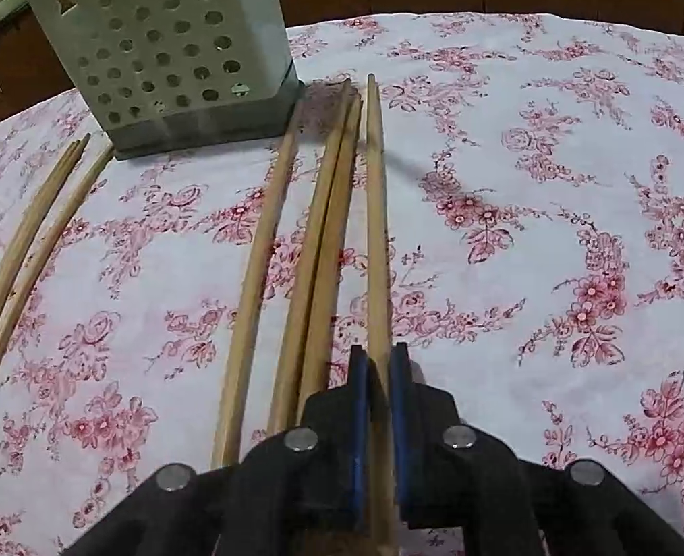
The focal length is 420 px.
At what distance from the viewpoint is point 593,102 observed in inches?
7.67

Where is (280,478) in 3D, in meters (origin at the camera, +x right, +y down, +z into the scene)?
(-0.012, 0.038, 0.071)

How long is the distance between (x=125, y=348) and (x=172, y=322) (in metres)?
0.025

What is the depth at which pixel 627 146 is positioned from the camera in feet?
0.557

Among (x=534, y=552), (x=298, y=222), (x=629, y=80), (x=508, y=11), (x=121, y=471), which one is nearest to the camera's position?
(x=534, y=552)

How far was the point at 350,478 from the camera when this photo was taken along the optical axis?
7.4cm

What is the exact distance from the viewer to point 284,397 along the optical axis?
0.128 m

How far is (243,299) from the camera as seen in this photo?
15.3cm

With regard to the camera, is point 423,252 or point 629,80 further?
point 629,80

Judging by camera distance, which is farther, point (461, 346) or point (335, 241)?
point (335, 241)

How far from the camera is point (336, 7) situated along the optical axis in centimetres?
115.3

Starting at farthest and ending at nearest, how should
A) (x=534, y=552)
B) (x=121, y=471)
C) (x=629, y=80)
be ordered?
(x=629, y=80) → (x=121, y=471) → (x=534, y=552)

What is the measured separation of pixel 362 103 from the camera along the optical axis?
0.219 metres

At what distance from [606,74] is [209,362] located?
287mm

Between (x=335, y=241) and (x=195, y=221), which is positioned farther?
(x=195, y=221)

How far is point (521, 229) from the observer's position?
152mm

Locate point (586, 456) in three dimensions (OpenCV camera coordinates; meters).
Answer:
(0.072, 0.055, 0.100)

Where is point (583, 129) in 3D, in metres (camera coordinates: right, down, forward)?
(0.127, -0.078, 0.182)

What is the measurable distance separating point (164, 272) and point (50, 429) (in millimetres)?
91

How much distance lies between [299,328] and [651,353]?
124 mm

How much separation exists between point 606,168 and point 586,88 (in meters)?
0.079

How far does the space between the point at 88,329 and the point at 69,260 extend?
56mm

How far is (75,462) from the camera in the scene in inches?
5.06
